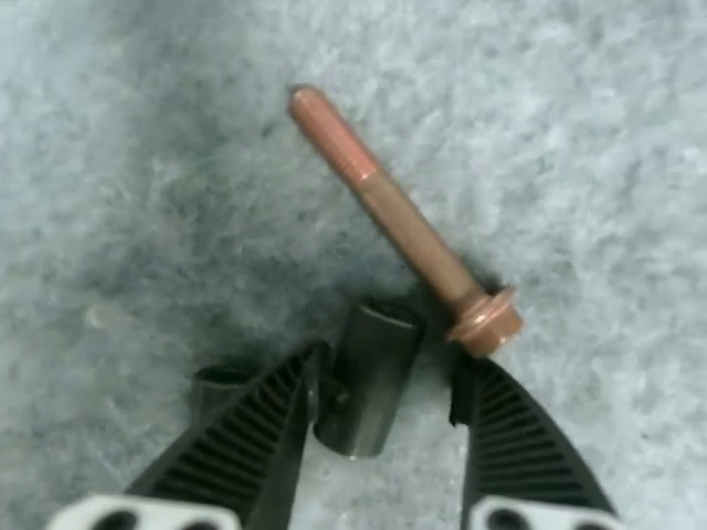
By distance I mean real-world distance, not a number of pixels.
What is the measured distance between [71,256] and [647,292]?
5.12 inches

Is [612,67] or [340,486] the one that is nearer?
[612,67]

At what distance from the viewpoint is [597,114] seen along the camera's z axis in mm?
101

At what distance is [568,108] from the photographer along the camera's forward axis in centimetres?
10.1

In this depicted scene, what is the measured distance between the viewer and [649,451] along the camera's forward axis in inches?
4.14

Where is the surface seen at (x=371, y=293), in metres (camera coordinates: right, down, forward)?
(0.001, 0.006, 0.112)

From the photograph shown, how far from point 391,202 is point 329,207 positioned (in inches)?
0.60

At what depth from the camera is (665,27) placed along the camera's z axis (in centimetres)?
9.7

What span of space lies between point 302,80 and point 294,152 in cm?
1.6

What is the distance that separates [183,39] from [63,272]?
6.2 cm

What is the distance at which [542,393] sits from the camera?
4.28 inches

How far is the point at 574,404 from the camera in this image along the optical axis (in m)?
0.107

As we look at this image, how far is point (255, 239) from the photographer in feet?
0.375

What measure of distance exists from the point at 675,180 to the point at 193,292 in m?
0.106

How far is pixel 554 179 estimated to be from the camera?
10.4cm

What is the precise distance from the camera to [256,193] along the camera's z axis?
4.47 inches

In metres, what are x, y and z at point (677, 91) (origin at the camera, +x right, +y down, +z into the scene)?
(0.061, -0.034, 0.098)

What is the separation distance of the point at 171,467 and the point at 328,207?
6.0 cm

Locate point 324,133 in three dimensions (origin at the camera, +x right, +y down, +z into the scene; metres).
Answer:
(-0.009, -0.028, 0.105)
